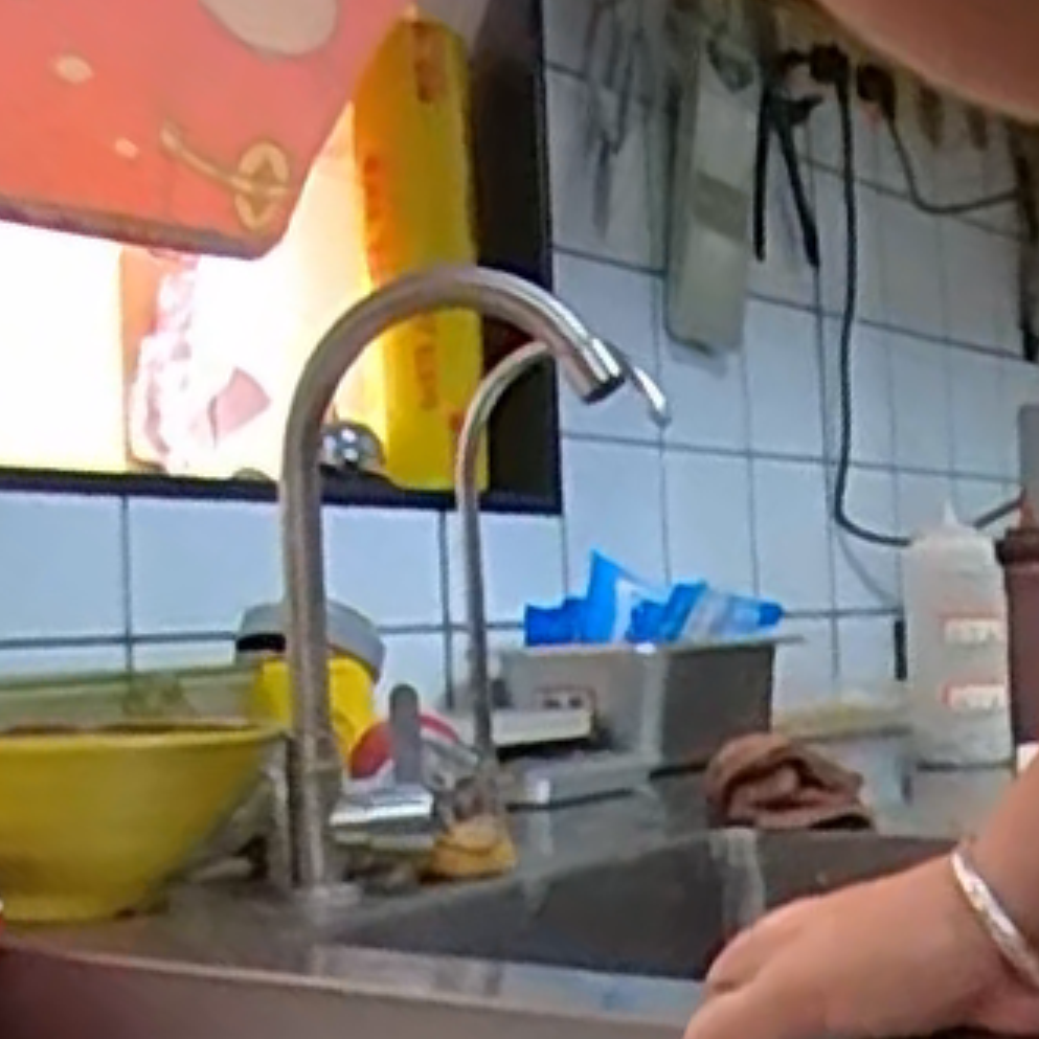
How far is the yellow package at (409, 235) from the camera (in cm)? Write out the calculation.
Edge pixels: (409, 18), (436, 492)
Physical span ~ 36.4 cm
Span in pixels = sqrt((436 - 409)**2 + (492 - 18)**2) = 475 px
Focal length ~ 1870 px
Depth = focal length * physical span / span in pixels = 1870 * 36.4 / 475 = 143.3 cm
